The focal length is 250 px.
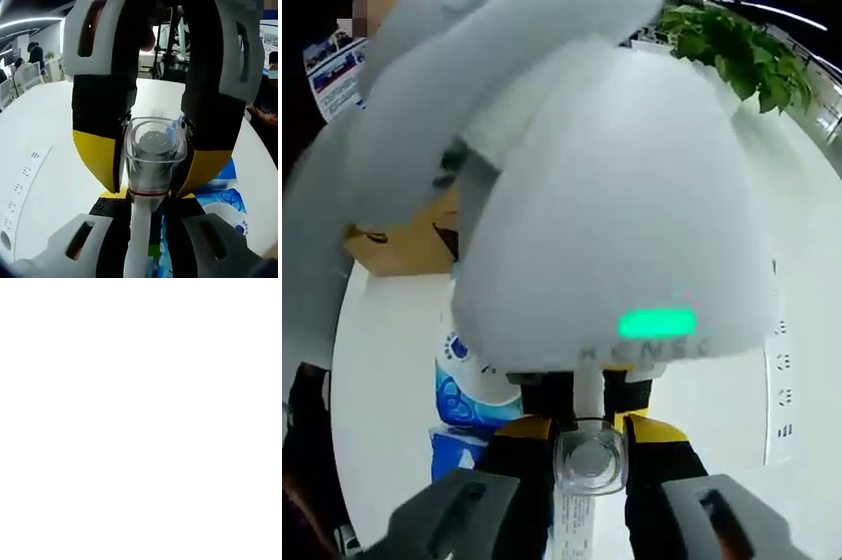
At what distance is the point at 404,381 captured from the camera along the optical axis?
8.36 inches

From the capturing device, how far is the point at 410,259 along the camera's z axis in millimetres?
231

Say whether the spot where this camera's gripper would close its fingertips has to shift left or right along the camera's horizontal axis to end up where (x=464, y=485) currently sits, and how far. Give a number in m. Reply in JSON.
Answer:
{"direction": "left", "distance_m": 0.054}

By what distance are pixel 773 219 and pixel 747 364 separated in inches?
9.56

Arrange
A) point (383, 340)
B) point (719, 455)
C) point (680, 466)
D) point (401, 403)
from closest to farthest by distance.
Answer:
point (680, 466), point (719, 455), point (401, 403), point (383, 340)

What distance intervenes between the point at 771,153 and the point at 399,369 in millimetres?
763

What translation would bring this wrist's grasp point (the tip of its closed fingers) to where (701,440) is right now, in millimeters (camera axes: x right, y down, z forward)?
(101, 82, 46)

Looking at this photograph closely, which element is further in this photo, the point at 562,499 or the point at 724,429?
the point at 724,429

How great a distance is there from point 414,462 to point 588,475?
0.23 meters

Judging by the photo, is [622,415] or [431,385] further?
[431,385]

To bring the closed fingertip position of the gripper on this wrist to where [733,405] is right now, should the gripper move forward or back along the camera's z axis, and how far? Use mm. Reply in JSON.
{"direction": "forward", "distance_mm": 55}

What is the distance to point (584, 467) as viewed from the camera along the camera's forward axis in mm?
73

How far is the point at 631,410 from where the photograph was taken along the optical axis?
0.12 meters

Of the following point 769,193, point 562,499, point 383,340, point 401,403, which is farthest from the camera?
point 769,193

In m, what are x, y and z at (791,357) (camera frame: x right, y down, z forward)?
(0.266, 0.085, 0.183)

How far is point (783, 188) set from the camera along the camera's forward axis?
298 mm

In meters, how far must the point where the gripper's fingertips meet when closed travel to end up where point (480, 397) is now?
0.08

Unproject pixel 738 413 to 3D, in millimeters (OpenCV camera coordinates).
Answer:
(173, 131, 170)

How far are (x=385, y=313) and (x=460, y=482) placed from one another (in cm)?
28.0

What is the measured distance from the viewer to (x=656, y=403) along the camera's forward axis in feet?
0.61

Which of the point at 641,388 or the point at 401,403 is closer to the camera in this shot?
the point at 641,388

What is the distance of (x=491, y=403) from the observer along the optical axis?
14.0 cm

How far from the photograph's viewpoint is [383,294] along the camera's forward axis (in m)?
0.26

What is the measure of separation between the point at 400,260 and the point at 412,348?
9.6 centimetres

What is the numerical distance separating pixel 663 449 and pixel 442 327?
0.16m

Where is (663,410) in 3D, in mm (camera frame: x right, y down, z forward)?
(90, 116, 184)

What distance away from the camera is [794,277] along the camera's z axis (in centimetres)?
22.5
